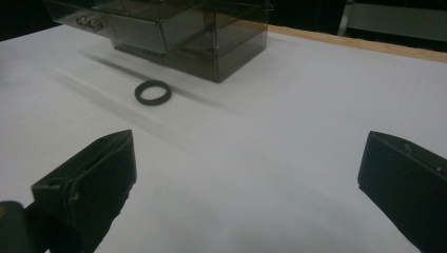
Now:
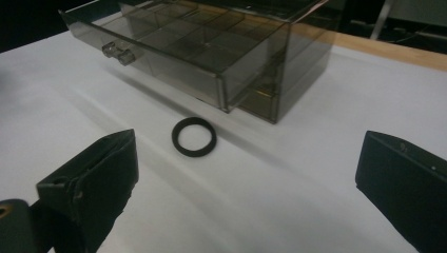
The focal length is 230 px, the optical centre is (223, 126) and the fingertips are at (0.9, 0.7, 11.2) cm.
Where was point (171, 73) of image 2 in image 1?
[129, 33]
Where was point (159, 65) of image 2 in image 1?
[120, 29]
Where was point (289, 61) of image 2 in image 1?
[220, 28]
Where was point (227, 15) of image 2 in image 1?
out of view
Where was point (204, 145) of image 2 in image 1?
[159, 96]
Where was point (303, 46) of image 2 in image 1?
[232, 19]
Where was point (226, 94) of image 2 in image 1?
[164, 38]
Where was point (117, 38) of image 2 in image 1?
[87, 11]
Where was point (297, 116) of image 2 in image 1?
[238, 78]
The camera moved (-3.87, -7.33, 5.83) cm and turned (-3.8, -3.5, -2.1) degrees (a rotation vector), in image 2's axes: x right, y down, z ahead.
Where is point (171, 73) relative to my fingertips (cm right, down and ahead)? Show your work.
Same point in image 1: (129, 33)
Lens distortion: small
Without the rotation = (129, 33) rotated by (3.8, 3.5, 2.1) degrees = (146, 14)
Disparity in y = 14 − 73 = -59 px
Pixels from centre = 14 − 126 = -112 px
Depth = (focal length × move down − pixels from centre × move ahead) / disparity = (230 × (-7.33) − (-112) × 5.83) / (-59) = (-1685.9 − (-652.96)) / (-59) = -1032.94 / (-59) = 17.5 cm
Right of the camera = (x − centre x) × depth / focal length = (171 − 223) × 17.5 / 230 = -4.0 cm
Down from the camera = (y − centre y) × depth / focal length = (73 − 126) × 17.5 / 230 = -4.0 cm
From the fingertips = (right, down, depth) − fingertips = (-4.0, -4.0, 17.5) − (0.9, 0.7, 11.2) = (-4.9, -4.7, 6.3) cm
Between the fingers? no
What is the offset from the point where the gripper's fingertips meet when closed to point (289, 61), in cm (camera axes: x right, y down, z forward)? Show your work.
Same point in image 1: (220, 28)
Lens distortion: small
Without the rotation = (220, 28) rotated by (3.8, 3.5, 2.1) degrees = (238, 9)
Disparity in y = 9 − 61 = -52 px
Pixels from centre = 9 − 126 = -117 px
Depth = (focal length × move down − pixels from centre × move ahead) / disparity = (230 × (-7.33) − (-117) × 5.83) / (-52) = (-1685.9 − (-682.11)) / (-52) = -1003.79 / (-52) = 19.3 cm
Right of the camera = (x − centre x) × depth / focal length = (289 − 223) × 19.3 / 230 = 5.5 cm
Down from the camera = (y − centre y) × depth / focal length = (61 − 126) × 19.3 / 230 = -5.5 cm
From the fingertips = (right, down, depth) − fingertips = (5.5, -5.5, 19.3) − (0.9, 0.7, 11.2) = (4.6, -6.2, 8.1) cm
Between the fingers? no
